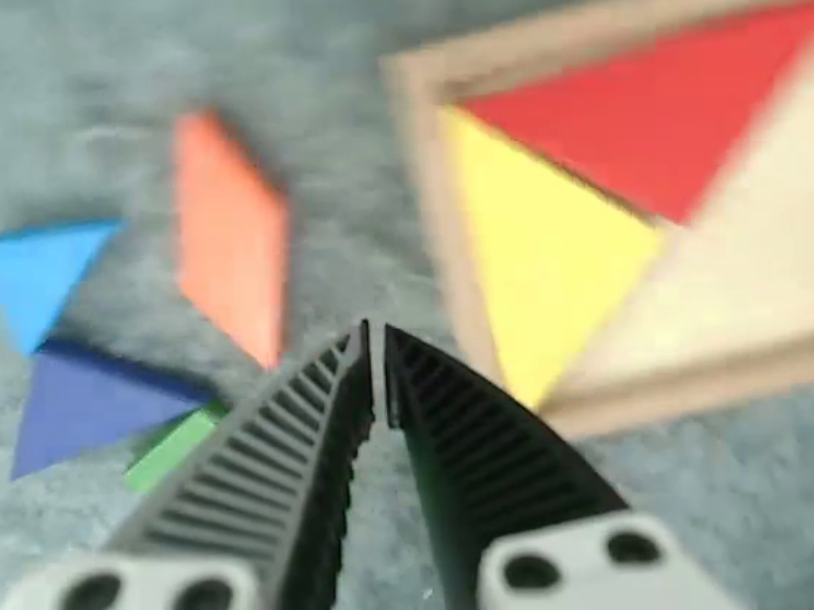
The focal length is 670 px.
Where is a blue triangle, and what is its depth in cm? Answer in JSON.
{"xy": [94, 398], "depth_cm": 18.6}
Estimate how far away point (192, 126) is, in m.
0.160
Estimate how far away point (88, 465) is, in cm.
21.3
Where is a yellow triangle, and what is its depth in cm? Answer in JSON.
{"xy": [559, 254], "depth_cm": 16.9}
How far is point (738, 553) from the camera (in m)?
0.217
